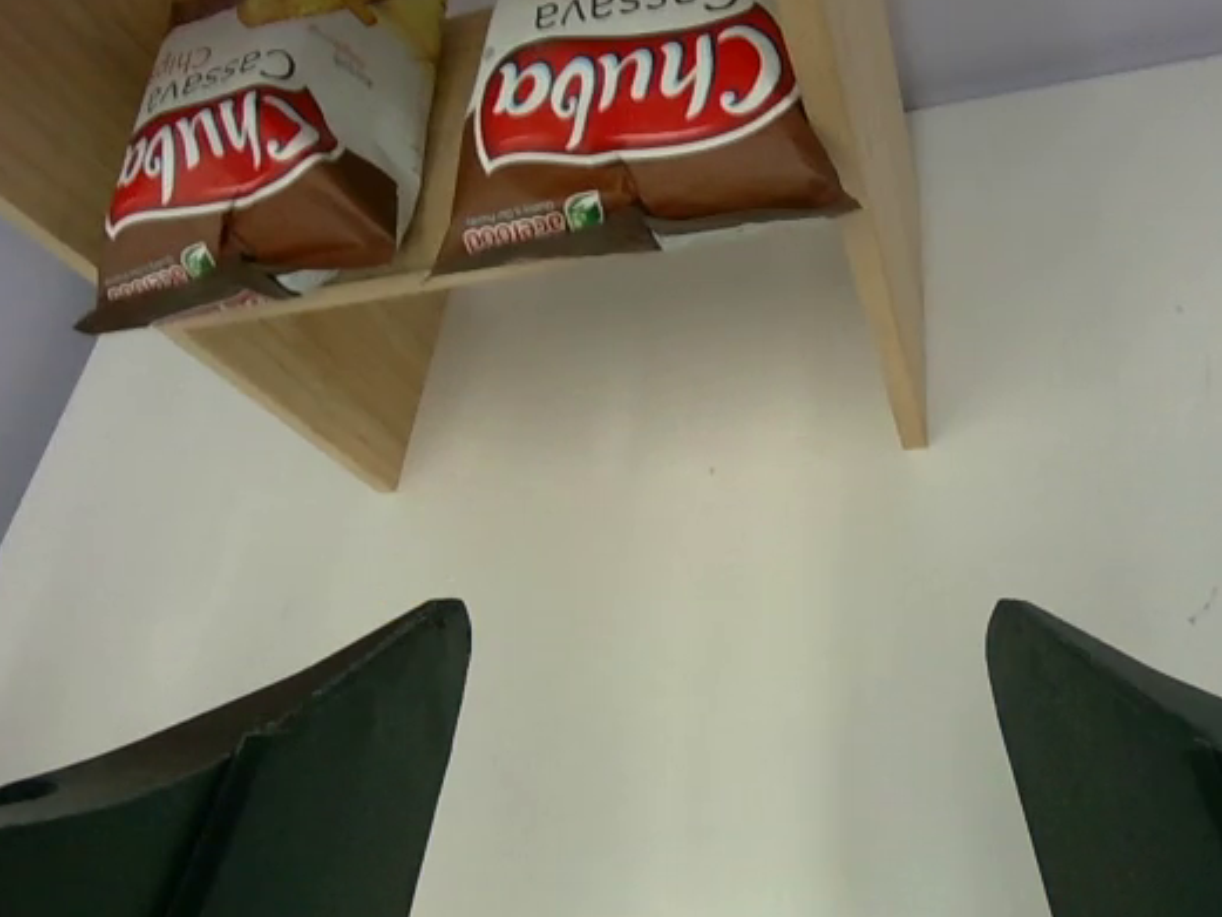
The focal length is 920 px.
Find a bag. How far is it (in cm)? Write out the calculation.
Pixel: (273, 158)
Edges: (143, 97), (421, 165)
Span in the image = √((421 − 143)² + (165 − 97)²) = 286 px
True span ≈ 13.1 cm
Distance from the camera = focal length × true span / span in the image = 920 × 13.1 / 286 = 42.1 cm
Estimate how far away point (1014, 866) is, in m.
0.445
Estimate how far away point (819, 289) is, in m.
0.642
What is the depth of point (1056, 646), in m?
0.119
